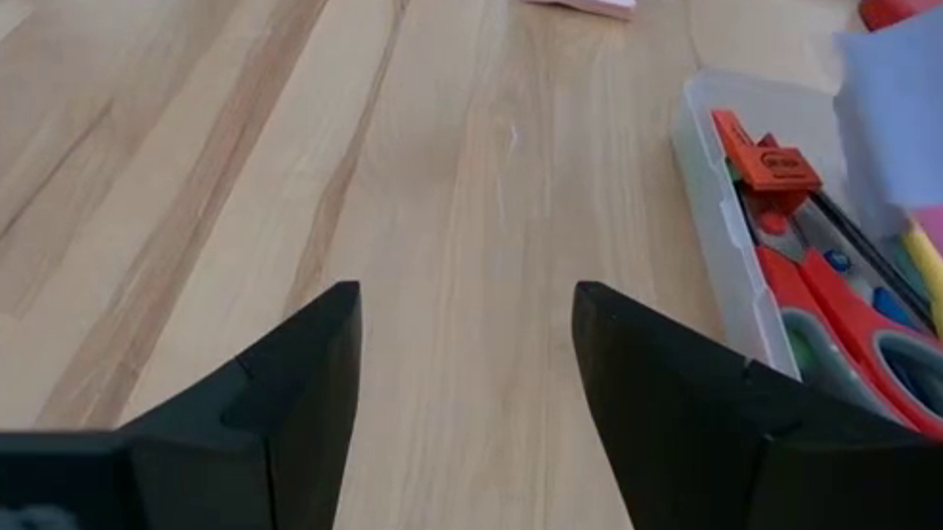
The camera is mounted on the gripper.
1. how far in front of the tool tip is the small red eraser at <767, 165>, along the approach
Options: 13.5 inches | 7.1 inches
7.1 inches
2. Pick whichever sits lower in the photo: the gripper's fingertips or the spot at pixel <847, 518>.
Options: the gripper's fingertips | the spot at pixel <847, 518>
the spot at pixel <847, 518>
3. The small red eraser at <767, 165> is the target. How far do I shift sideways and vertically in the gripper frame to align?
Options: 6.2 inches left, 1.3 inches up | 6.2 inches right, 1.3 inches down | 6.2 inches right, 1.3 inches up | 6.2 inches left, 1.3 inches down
6.2 inches right, 1.3 inches down
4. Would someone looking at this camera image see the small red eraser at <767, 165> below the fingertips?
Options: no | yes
no
